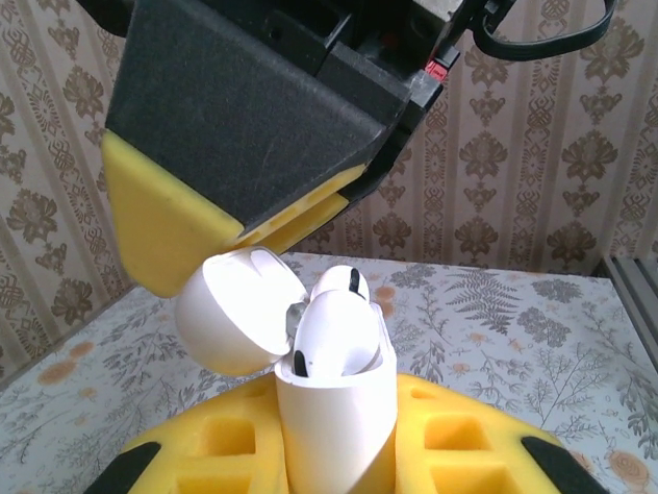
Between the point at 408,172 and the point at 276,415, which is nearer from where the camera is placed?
the point at 276,415

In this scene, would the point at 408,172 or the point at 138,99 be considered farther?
the point at 408,172

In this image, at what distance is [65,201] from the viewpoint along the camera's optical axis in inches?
22.72

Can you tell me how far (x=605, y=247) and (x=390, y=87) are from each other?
0.66m

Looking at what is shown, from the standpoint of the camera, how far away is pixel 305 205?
0.307 feet

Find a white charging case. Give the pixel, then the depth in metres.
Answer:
(334,423), 0.061 metres

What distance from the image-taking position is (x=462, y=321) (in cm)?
51.4

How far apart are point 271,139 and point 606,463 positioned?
16.03 inches

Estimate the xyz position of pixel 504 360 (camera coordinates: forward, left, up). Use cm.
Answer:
(44.9, -19.6, -12.6)

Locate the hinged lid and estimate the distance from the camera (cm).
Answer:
(230, 314), 6.1 cm

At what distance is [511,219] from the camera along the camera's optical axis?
2.081 feet

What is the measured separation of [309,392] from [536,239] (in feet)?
2.18

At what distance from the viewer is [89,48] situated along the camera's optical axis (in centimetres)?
59.4

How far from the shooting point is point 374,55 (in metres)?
0.10

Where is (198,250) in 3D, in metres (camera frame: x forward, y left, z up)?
(0.086, 0.028, -0.001)

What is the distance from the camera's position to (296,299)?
0.272ft

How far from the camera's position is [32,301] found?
544 millimetres

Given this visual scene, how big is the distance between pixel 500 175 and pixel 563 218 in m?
0.12

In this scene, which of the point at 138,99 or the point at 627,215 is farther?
the point at 627,215
